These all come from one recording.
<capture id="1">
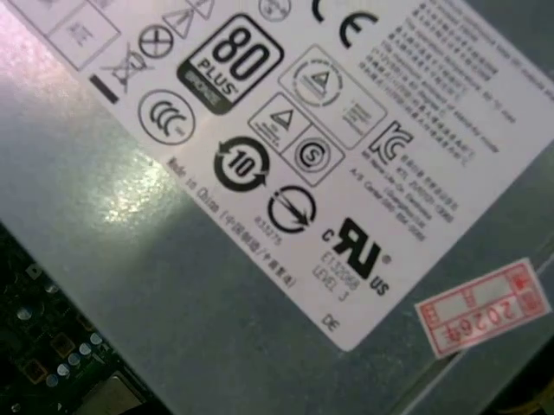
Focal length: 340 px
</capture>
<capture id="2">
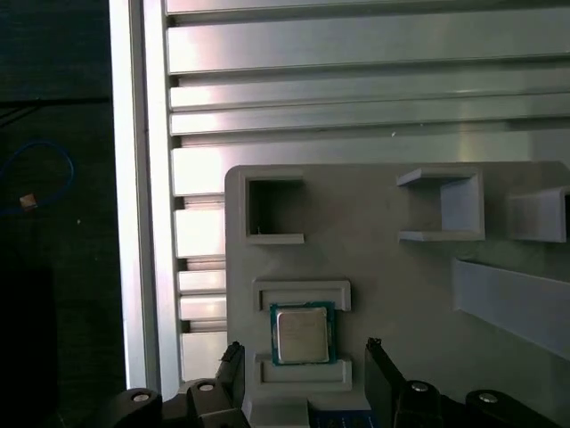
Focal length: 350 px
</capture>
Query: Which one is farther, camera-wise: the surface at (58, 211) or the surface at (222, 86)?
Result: Between the surface at (222, 86) and the surface at (58, 211), the one that lies farther from the camera is the surface at (58, 211).
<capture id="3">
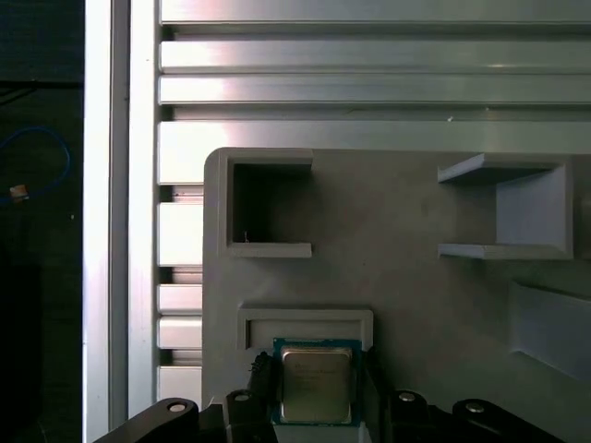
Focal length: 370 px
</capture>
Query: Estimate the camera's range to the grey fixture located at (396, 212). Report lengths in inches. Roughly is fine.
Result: The z-distance from the camera to the grey fixture located at (396, 212) is 7 inches.
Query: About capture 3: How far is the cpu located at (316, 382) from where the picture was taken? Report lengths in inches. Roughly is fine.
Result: From where the picture was taken, the cpu located at (316, 382) is about 6 inches away.
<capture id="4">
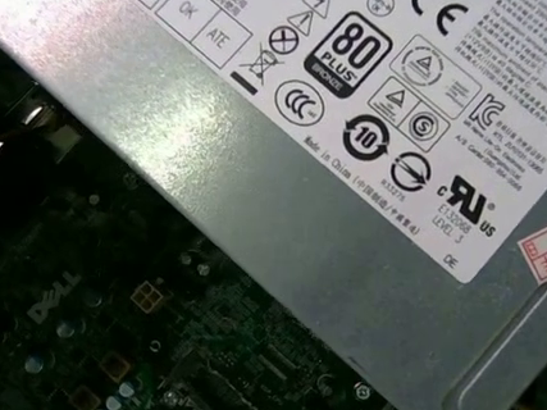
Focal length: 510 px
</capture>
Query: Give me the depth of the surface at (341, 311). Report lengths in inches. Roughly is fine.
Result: The surface at (341, 311) is at a depth of 3 inches.
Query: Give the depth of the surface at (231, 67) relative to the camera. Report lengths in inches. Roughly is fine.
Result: From where the picture was taken, the surface at (231, 67) is about 3 inches away.
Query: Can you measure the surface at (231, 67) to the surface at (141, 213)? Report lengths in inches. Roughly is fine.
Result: The surface at (231, 67) and the surface at (141, 213) are 6 inches apart.
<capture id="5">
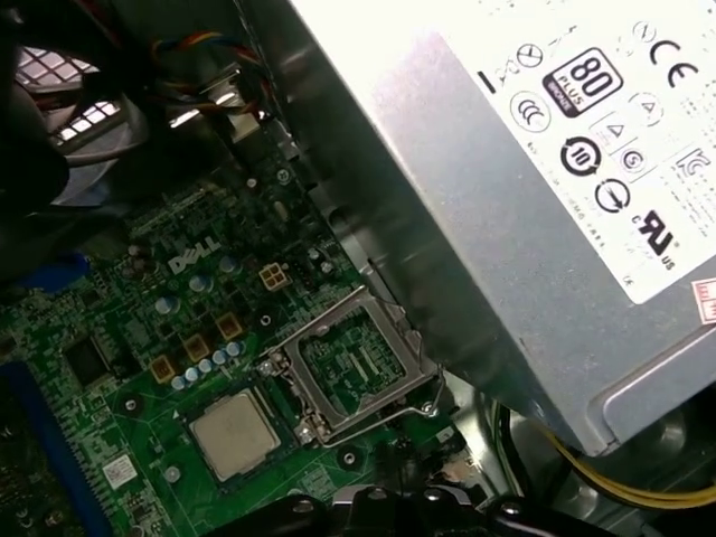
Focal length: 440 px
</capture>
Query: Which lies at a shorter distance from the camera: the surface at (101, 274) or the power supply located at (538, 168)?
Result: Of the two, the surface at (101, 274) and the power supply located at (538, 168), the one nearest the camera is the power supply located at (538, 168).
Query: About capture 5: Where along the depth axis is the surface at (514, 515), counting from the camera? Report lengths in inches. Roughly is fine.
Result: The range from the camera to the surface at (514, 515) is 4 inches.
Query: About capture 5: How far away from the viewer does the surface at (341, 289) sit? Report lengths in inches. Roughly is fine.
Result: The estimated depth of the surface at (341, 289) from the camera is 8 inches.
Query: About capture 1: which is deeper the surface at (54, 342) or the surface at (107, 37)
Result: Of the two, the surface at (54, 342) and the surface at (107, 37), the farther is the surface at (54, 342).
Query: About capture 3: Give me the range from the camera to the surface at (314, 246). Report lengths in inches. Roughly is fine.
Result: The z-distance from the camera to the surface at (314, 246) is 7 inches.
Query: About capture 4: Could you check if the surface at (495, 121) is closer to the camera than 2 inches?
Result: no
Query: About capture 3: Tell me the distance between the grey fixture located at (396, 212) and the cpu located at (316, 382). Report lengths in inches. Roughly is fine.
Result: As the crow flies, the grey fixture located at (396, 212) to the cpu located at (316, 382) is 3 inches.
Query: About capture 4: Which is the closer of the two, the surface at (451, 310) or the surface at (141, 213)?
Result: Checking the surface at (451, 310) against the surface at (141, 213), the one with less depth is the surface at (451, 310).
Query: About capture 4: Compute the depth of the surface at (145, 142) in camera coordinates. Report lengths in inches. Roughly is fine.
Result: The surface at (145, 142) has a depth from the camera of 3 inches.
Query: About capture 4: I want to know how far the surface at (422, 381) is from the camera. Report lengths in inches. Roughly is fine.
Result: The camera's distance to the surface at (422, 381) comes out to 3 inches.
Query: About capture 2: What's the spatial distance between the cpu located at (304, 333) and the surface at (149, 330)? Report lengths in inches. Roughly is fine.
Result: A string stretched from the cpu located at (304, 333) to the surface at (149, 330) would measure 4 inches.
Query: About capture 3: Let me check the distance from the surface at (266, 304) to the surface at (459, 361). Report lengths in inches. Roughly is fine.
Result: The real-world distance between the surface at (266, 304) and the surface at (459, 361) is approximately 4 inches.
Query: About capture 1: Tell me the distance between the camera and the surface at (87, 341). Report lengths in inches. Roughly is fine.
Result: The z-distance from the camera to the surface at (87, 341) is 7 inches.
